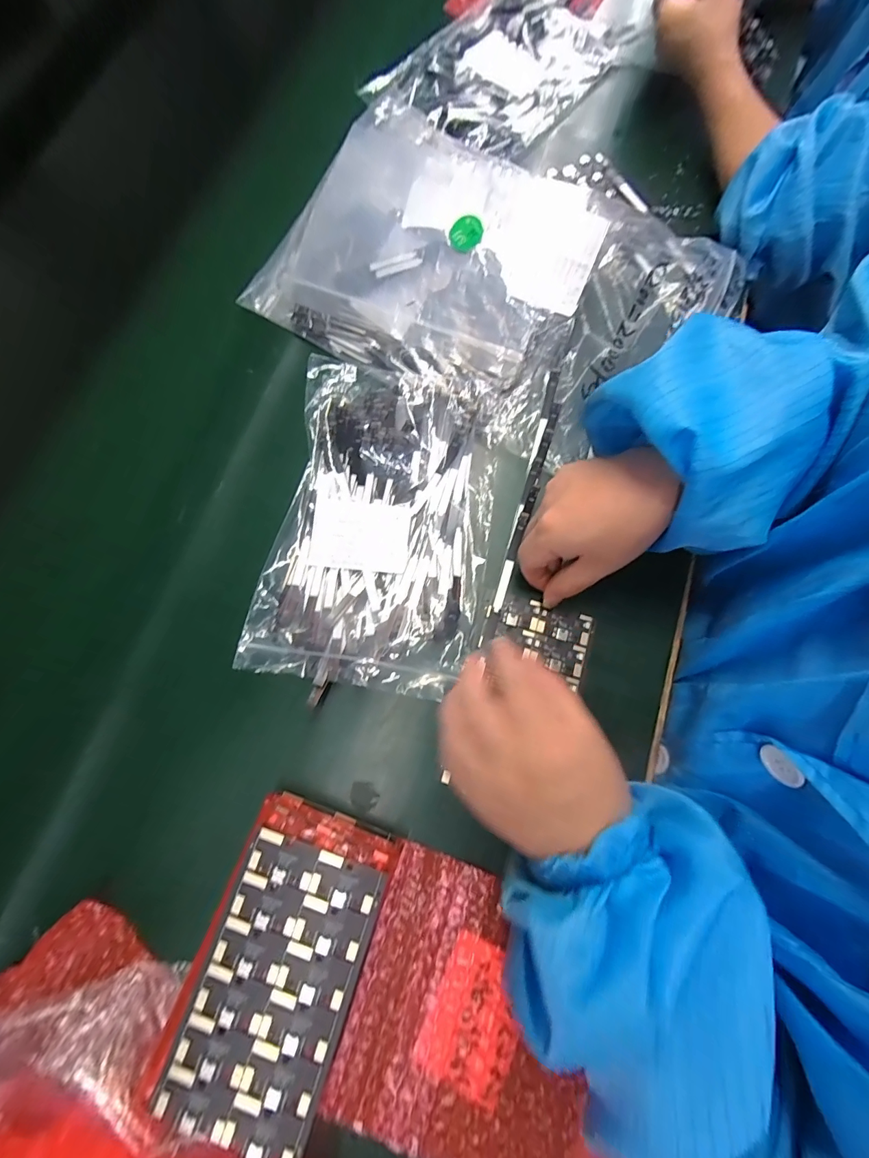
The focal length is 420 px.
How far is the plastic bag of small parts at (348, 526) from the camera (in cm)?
30.4
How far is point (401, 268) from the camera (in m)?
0.30
